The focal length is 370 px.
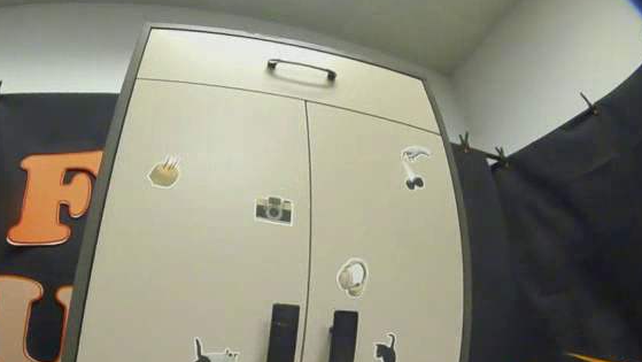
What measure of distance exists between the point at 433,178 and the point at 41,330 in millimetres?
979

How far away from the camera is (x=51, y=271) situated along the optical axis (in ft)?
2.41

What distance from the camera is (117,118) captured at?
0.43m

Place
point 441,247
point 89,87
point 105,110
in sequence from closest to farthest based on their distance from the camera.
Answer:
1. point 441,247
2. point 105,110
3. point 89,87

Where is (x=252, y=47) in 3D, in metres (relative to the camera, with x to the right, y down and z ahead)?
(-0.097, -0.261, 0.593)

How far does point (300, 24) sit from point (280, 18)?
5.71 inches

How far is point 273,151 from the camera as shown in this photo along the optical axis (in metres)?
0.49

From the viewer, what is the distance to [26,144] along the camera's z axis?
83.7 cm

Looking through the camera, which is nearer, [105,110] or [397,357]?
[397,357]

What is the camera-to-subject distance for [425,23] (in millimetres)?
2432

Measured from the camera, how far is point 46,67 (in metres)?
1.51

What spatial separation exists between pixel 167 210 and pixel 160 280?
9.5 cm

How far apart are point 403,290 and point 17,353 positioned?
95.9 cm

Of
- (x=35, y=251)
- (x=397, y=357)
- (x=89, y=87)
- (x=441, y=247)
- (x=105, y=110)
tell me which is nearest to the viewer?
(x=397, y=357)

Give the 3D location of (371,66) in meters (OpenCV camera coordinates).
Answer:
(0.108, -0.232, 0.643)

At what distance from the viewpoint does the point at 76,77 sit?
60.78 inches

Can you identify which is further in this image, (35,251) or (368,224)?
(35,251)

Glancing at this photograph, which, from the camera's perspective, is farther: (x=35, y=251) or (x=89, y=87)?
(x=89, y=87)

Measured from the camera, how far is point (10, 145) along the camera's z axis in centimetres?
81.1

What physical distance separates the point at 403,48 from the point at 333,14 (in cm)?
63.7

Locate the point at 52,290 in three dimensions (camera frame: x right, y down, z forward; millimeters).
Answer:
(-679, 314, 718)

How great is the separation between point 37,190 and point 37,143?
0.19 metres

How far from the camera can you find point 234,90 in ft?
1.72
